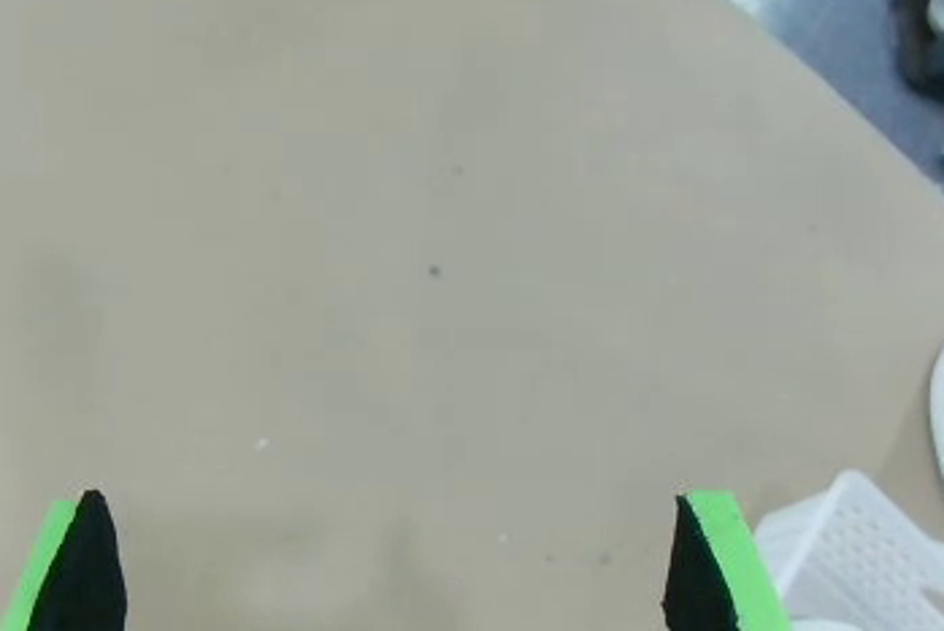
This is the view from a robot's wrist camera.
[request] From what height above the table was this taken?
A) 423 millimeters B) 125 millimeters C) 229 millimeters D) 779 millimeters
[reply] A
